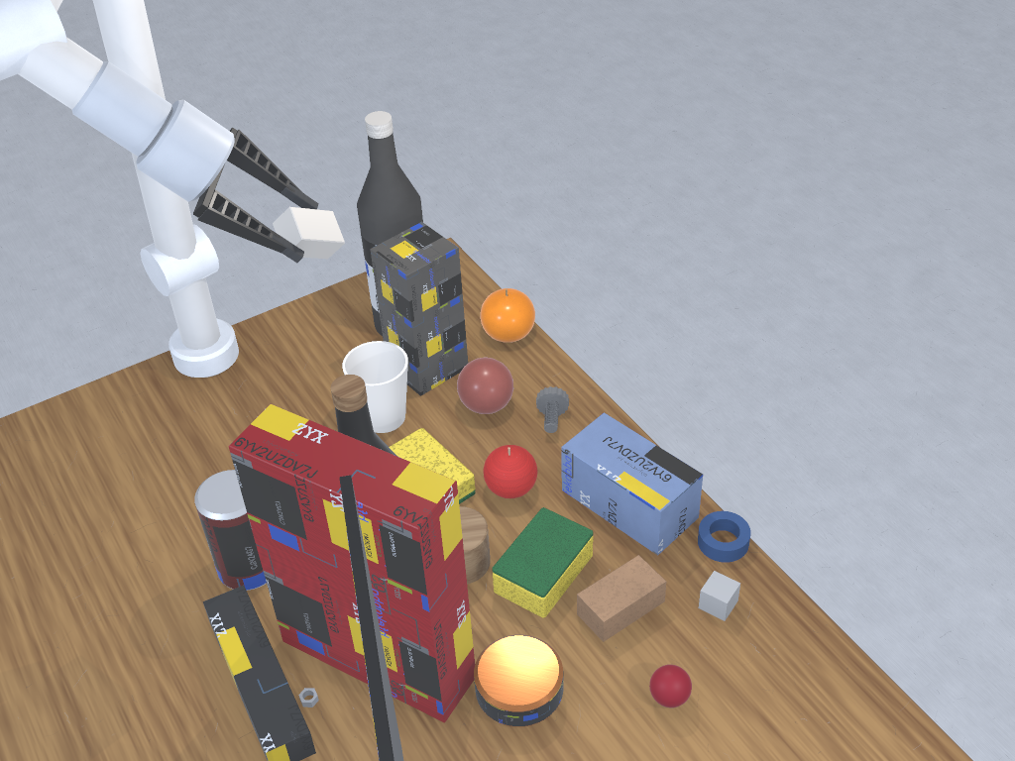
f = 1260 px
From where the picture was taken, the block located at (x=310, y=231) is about 1.13 m away.
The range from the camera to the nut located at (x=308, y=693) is 1.22 m.
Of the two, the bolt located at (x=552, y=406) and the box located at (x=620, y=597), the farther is the bolt.
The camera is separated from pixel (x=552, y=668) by 1.19 m.
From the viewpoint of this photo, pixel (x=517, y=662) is 1.19 m away.
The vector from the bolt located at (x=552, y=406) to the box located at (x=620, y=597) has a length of 0.29 m.
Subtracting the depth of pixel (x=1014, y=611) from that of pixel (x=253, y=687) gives -1.07 m.
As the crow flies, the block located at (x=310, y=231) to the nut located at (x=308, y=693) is 0.45 m.
